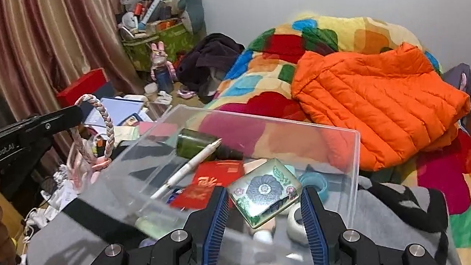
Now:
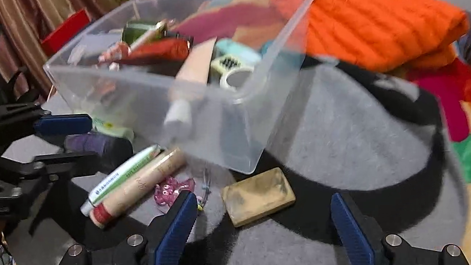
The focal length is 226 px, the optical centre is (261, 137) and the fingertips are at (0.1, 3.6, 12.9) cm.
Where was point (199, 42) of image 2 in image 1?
[249, 158]
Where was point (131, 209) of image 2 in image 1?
out of view
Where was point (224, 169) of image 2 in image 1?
out of view
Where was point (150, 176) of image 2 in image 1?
out of view
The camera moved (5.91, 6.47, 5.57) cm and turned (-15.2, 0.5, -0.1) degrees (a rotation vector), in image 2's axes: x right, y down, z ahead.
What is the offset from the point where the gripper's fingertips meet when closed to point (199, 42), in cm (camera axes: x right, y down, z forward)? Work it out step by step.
Same point in image 1: (249, 158)
Lens distortion: too large to triangulate
Depth: about 25.9 cm
Right of the camera: about -7.9 cm
Down from the camera: about -12.0 cm
From the fingertips = (right, down, depth) - fingertips = (-7.9, -12.0, 25.9) - (0.1, 3.6, 12.9) = (-8.0, -15.6, 13.0) cm
Between the fingers? no
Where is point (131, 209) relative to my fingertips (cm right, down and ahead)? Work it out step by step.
Same point in image 1: out of view, so can't triangulate
Depth: about 13.3 cm
Right of the camera: about -9.1 cm
Down from the camera: about 5.0 cm
From the fingertips = (right, down, depth) - fingertips = (-9.1, 5.0, 13.3) - (0.1, 3.6, 12.9) = (-9.2, 1.4, 0.4) cm
Between the fingers? no
